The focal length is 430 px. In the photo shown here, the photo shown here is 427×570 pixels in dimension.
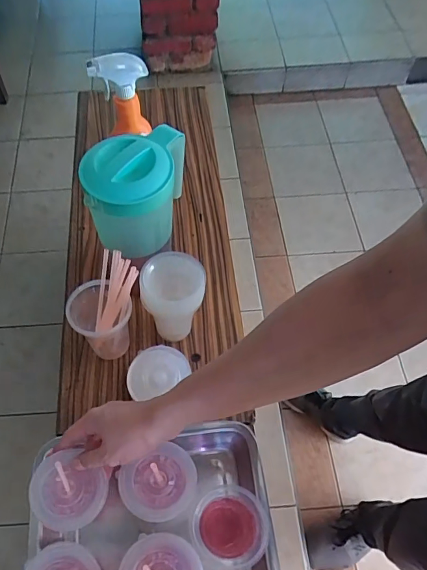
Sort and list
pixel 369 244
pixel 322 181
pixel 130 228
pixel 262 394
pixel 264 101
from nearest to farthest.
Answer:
1. pixel 262 394
2. pixel 130 228
3. pixel 369 244
4. pixel 322 181
5. pixel 264 101

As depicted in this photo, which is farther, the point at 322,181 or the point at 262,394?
the point at 322,181

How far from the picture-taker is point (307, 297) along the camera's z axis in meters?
0.410

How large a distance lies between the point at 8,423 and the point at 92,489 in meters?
0.830

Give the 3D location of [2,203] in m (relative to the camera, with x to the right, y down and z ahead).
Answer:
(-0.801, -0.306, 1.603)

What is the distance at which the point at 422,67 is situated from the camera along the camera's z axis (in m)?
2.129

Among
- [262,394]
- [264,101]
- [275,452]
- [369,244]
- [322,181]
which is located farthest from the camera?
[264,101]

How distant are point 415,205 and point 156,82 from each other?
4.048 ft

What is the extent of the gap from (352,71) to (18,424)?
1991 millimetres

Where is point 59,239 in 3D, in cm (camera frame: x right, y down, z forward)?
(-54.7, -15.7, 150.0)

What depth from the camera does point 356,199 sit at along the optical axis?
1.826m

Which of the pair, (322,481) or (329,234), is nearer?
(322,481)

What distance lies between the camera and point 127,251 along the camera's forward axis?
0.631 m

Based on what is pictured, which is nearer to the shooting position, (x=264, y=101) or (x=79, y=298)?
(x=79, y=298)

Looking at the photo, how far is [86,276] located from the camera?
77.2 centimetres

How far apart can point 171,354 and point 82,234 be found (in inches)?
12.01

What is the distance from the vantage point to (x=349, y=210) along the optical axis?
1.788 m

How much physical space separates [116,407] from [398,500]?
108.3 cm

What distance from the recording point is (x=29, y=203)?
161.1 centimetres

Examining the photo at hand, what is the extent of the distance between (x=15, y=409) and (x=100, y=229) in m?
0.849

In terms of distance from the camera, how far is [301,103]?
7.049 ft

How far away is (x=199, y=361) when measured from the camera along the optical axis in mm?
671

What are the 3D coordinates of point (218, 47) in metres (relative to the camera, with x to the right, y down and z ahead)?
(0.011, -1.012, 1.986)
